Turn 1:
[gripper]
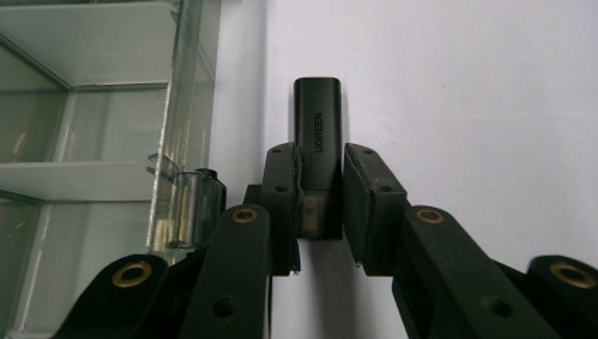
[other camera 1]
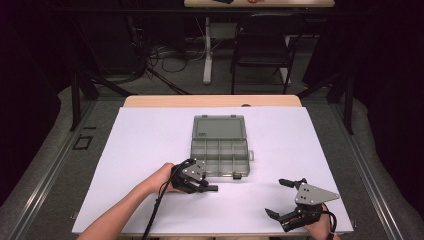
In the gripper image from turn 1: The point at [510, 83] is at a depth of 0.126 metres.
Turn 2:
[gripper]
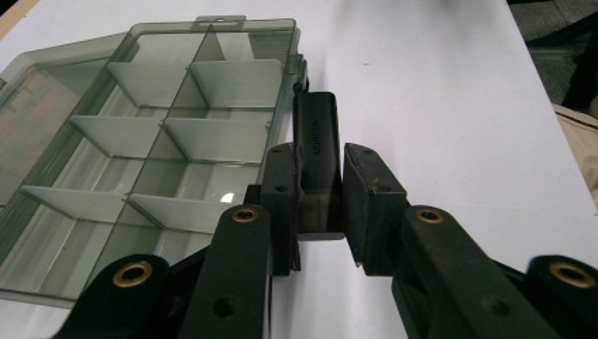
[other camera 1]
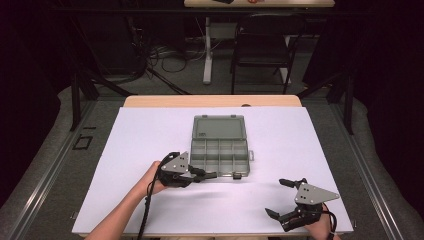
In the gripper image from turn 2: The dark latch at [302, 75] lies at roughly 0.204 metres from the camera.
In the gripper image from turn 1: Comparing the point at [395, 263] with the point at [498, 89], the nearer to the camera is the point at [395, 263].
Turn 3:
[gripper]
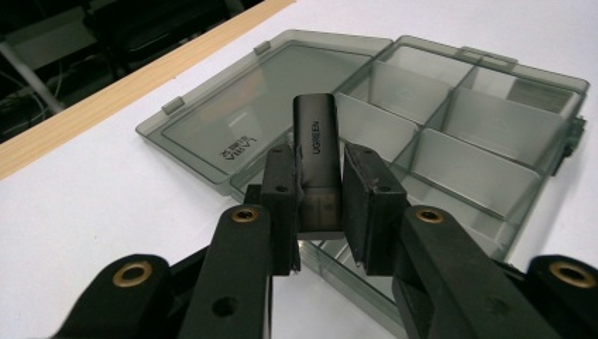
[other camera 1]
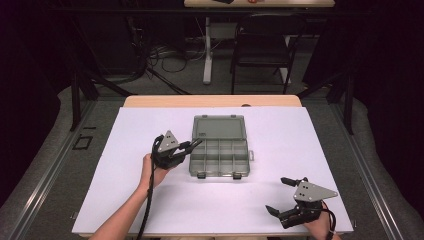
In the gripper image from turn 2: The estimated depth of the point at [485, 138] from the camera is 0.194 metres.
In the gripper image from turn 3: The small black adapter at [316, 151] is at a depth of 0.104 metres.
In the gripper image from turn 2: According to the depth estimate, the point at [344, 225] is 0.096 metres from the camera.
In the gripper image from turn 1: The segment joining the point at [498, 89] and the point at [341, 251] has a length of 0.093 metres.
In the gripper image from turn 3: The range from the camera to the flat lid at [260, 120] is 0.262 metres.
